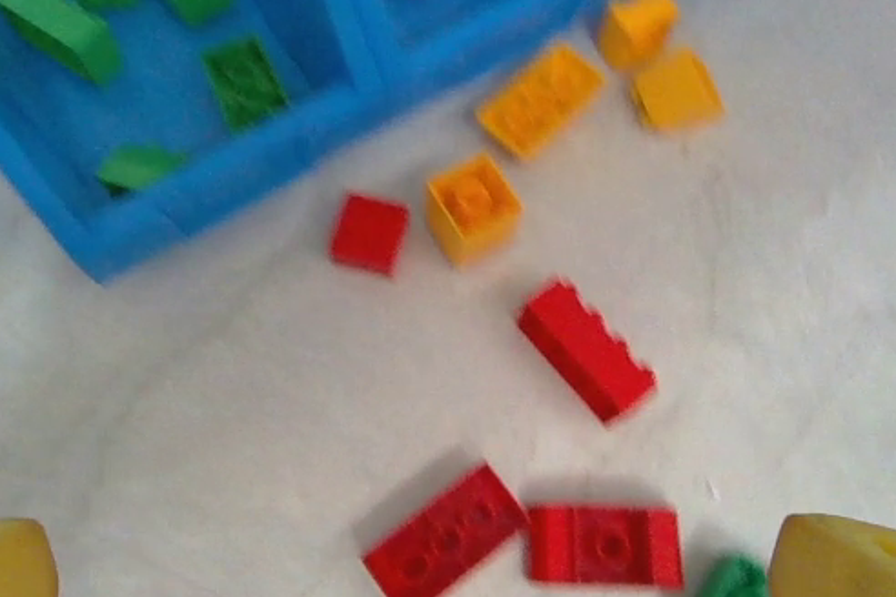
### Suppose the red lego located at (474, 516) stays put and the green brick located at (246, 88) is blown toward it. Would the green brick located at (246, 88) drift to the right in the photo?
yes

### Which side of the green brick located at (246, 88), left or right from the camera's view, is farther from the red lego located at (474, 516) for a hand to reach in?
left

